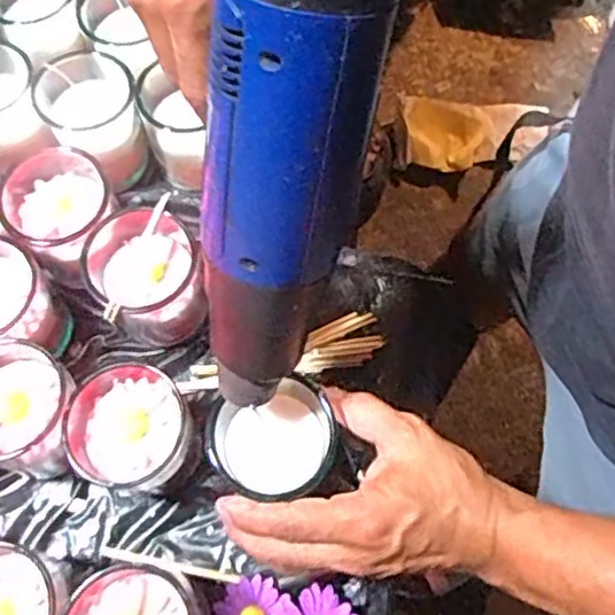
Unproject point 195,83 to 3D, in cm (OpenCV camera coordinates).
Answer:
(-5.1, -10.3, 31.9)

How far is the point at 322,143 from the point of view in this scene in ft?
0.93

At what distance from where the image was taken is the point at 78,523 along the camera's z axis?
0.49 meters

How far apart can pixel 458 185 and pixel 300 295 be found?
1.07 metres

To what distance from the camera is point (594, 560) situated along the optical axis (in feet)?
1.21

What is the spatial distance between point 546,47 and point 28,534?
1.42m

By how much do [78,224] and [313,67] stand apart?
30.0 cm

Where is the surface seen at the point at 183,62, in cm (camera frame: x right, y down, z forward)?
(-5.6, -11.1, 31.3)

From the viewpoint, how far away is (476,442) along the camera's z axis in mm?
1262

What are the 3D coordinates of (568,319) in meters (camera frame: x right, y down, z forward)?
(0.176, 0.006, 0.488)

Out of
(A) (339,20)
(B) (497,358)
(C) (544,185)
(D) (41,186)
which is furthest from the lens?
(B) (497,358)

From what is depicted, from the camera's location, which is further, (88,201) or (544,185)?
(544,185)

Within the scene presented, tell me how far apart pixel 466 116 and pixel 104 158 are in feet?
3.32

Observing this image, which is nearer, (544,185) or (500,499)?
(500,499)

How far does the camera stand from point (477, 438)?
4.152 ft

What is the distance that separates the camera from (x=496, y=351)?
4.184 ft

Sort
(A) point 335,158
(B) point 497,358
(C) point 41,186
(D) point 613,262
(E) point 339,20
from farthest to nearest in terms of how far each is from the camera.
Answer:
(B) point 497,358 > (C) point 41,186 > (D) point 613,262 > (A) point 335,158 > (E) point 339,20

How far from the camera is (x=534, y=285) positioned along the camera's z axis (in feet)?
1.77

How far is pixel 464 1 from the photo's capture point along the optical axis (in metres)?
1.49

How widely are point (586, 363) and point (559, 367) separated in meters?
0.03

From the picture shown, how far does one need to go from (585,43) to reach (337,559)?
1.42 m

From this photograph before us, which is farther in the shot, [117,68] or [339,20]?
[117,68]

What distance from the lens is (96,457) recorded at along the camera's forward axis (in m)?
0.44
